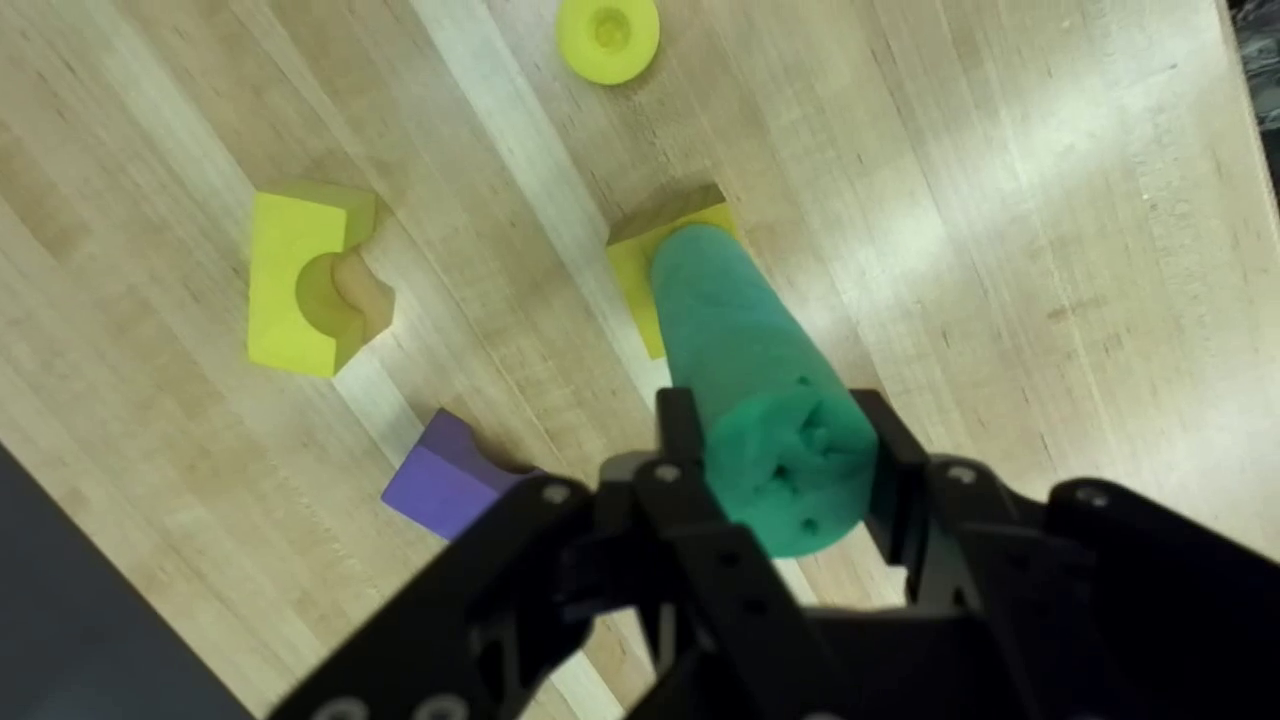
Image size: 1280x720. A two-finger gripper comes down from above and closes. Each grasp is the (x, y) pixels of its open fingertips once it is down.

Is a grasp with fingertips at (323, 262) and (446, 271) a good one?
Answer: No

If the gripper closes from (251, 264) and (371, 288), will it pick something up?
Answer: Yes

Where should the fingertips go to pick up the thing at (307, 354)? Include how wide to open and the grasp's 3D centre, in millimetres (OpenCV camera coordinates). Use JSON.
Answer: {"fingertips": [[244, 283], [412, 242]], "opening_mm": 82, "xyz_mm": [-141, -44, 329]}

